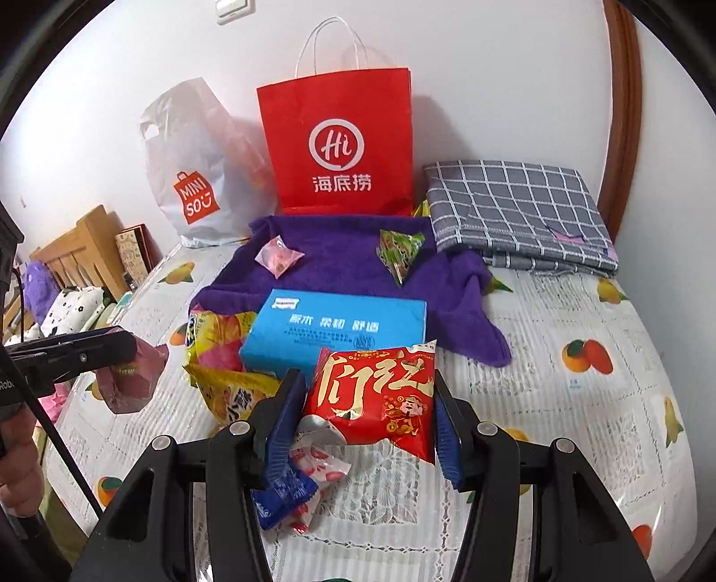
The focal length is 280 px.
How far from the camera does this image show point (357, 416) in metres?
0.090

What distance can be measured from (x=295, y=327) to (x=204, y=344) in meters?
0.097

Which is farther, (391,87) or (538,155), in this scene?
(538,155)

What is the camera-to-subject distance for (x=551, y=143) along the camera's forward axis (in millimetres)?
389

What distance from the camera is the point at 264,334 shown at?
0.229m

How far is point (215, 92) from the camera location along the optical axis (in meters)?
0.392

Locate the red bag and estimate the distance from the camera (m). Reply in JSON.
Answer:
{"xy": [340, 147], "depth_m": 0.361}

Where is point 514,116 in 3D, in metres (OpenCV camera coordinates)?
(0.289, -0.360, 0.376)

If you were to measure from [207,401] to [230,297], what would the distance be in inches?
5.85

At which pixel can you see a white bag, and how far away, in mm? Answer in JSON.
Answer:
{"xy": [196, 179], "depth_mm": 376}

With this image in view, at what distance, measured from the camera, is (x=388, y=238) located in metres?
0.332

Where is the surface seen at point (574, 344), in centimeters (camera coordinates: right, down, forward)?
(25.0, 4.7, 25.5)

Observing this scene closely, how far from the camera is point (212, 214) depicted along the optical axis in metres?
0.422

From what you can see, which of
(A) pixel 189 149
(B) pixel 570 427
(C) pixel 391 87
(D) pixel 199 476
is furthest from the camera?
(A) pixel 189 149

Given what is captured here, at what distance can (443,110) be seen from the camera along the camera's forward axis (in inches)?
15.80

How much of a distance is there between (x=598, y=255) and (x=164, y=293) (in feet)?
2.374

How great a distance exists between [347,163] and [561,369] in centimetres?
39.7

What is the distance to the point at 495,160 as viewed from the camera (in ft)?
1.462

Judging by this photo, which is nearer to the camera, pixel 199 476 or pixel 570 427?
pixel 199 476
